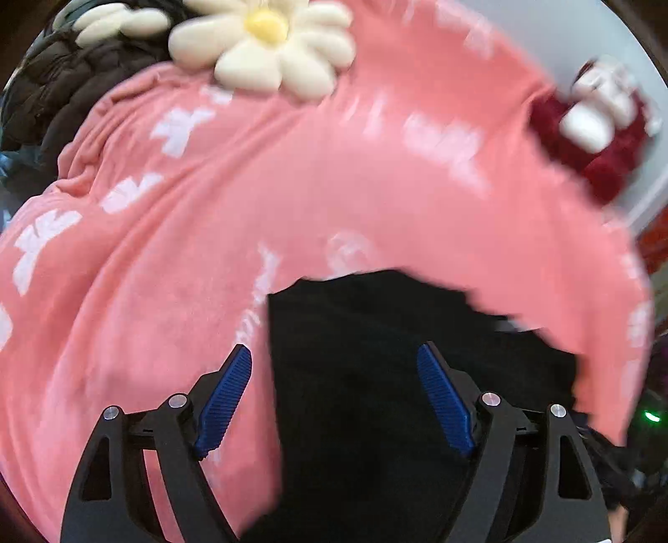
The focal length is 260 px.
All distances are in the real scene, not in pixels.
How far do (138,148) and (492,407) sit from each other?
48.0cm

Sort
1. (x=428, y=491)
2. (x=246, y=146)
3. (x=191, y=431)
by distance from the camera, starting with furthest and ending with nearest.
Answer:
(x=246, y=146)
(x=428, y=491)
(x=191, y=431)

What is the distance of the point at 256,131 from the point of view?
33.3 centimetres

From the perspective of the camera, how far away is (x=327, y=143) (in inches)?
13.98

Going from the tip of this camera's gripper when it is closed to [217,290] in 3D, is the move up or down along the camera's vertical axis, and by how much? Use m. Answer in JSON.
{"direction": "up", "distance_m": 0.027}

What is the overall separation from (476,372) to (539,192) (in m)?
0.628

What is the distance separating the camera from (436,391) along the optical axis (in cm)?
8.7

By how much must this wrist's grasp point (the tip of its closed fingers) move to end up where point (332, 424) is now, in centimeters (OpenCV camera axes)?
(-0.1, 5.1, 0.6)

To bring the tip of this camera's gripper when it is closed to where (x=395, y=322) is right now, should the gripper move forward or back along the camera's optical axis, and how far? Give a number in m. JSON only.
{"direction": "forward", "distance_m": 0.057}

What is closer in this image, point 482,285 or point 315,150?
point 482,285

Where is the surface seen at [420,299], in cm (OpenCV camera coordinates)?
(7.4, 1.6, 21.0)

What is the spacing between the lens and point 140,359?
0.130m

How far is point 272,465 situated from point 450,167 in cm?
57.5

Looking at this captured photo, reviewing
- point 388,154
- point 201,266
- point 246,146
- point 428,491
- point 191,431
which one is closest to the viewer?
point 191,431

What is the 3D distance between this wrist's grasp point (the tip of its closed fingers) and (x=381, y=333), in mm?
57

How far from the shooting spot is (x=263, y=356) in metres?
0.154

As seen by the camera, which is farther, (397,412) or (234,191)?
(234,191)

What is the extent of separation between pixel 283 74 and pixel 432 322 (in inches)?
22.88

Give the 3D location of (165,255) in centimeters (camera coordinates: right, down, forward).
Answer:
(-13.8, -2.0, 17.9)

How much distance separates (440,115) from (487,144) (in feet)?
0.493

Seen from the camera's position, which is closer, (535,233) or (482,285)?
(482,285)

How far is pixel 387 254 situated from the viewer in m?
0.235

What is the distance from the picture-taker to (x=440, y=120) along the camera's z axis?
541 millimetres

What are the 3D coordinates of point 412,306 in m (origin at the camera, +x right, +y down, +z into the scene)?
(0.064, 0.021, 0.203)

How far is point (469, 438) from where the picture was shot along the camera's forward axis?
5.7cm

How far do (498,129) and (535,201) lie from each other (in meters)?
0.240

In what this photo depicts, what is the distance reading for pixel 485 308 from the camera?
235mm
